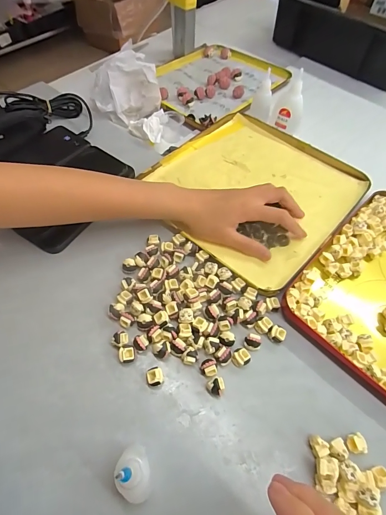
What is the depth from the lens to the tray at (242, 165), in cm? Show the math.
Edge pixels: (172, 151), (305, 265)
Actual size across the line of sight ≈ 23.9 cm
Size in pixels = √((305 - 172)² + (265 - 151)²) = 175 px
Focal length ≈ 310 px
Distance from the camera = focal length × actual size / size in pixels = 310 × 23.9 / 175 = 42.3 cm
